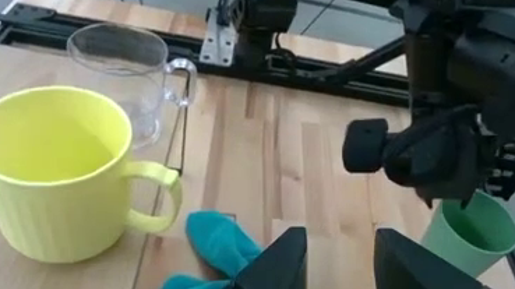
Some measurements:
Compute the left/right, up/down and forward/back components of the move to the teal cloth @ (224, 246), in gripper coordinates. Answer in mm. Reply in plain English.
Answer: The fingertips will meet the teal cloth @ (224, 246) after a gripper-frame move of 91 millimetres left, 180 millimetres down and 315 millimetres forward.
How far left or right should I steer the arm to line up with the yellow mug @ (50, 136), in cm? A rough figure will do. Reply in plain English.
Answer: With respect to the gripper tips, the lateral displacement of the yellow mug @ (50, 136) is 18 centimetres left.
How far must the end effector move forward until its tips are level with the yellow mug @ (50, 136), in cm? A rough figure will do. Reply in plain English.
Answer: Looking down the gripper's axis, the fingertips are behind the yellow mug @ (50, 136) by 19 centimetres.
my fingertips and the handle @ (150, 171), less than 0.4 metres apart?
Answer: yes
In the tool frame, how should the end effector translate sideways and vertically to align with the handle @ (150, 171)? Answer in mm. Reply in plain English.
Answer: The alignment correction needed for the handle @ (150, 171) in the gripper's frame is 103 millimetres left and 40 millimetres down.
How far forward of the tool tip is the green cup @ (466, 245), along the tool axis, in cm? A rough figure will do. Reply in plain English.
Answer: Measured along the approach axis, the fingertips are short of the green cup @ (466, 245) by 30 centimetres.
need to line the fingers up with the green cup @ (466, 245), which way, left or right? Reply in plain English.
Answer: Measured against the claw, the green cup @ (466, 245) lies right.
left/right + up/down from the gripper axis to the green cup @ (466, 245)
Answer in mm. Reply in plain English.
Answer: The alignment correction needed for the green cup @ (466, 245) in gripper coordinates is 152 millimetres right and 168 millimetres down.
